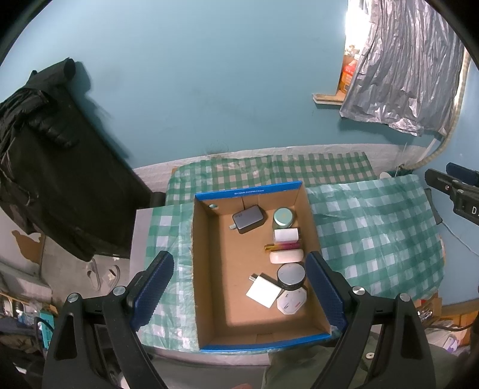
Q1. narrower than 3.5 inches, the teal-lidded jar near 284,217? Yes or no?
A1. Yes.

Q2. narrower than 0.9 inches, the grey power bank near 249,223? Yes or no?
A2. No.

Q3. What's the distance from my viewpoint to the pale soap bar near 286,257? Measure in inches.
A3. Approximately 13.9 inches.

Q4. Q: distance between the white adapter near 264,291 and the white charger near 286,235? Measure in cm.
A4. Approximately 12.3 centimetres.

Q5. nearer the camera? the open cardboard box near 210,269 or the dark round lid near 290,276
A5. The dark round lid.

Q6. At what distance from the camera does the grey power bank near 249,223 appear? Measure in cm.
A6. Approximately 40.4 centimetres.

